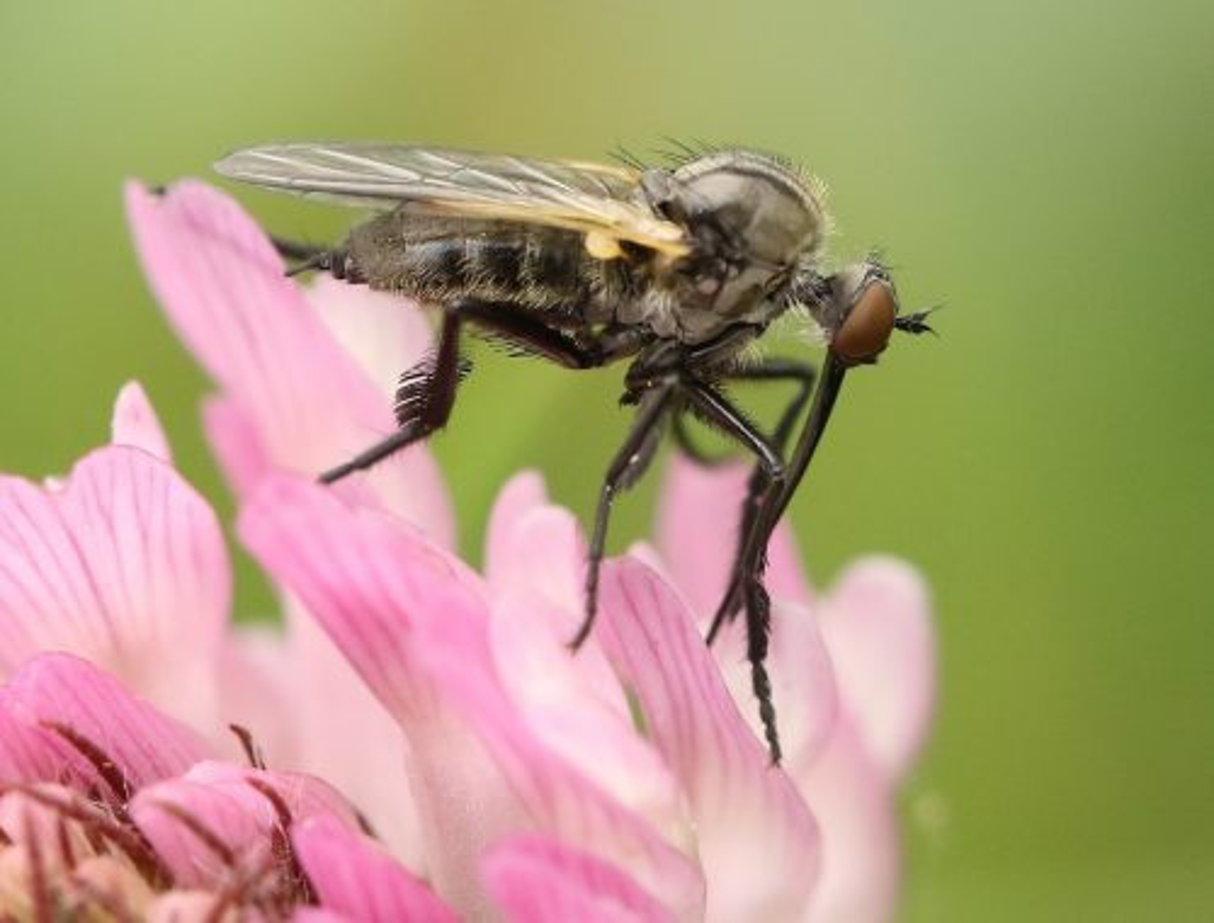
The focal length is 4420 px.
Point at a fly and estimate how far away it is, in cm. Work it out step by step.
Pixel: (610, 304)
Opposite edges: (236, 154), (834, 401)
Span in pixels = √((834 - 236)² + (401 - 154)²) = 647 px
True span ≈ 1.0 cm
Depth = focal length × true span / span in pixels = 4420 × 1.0 / 647 = 6.8 cm
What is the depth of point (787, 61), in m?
0.089
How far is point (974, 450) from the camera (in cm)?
8.2
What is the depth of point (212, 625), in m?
0.067
